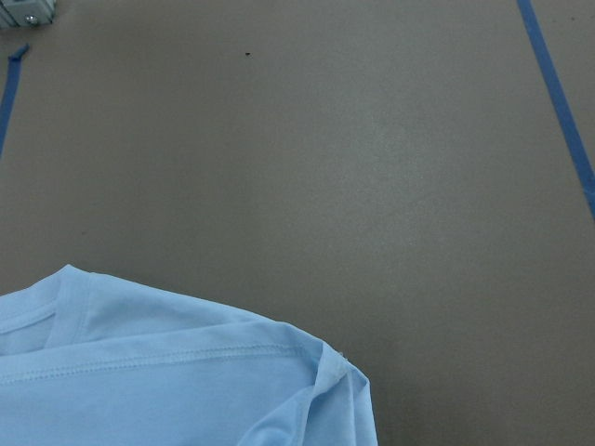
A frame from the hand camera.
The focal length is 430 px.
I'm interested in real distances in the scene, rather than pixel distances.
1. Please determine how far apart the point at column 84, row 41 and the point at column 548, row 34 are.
14.2 inches
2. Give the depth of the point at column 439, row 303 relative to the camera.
9.9 inches
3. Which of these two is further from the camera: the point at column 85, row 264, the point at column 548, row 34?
The point at column 548, row 34
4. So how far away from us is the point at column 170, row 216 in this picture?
11.1 inches
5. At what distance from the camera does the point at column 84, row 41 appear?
13.7 inches
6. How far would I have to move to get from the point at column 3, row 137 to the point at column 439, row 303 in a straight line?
12.8 inches
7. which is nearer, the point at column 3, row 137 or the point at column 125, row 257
The point at column 125, row 257
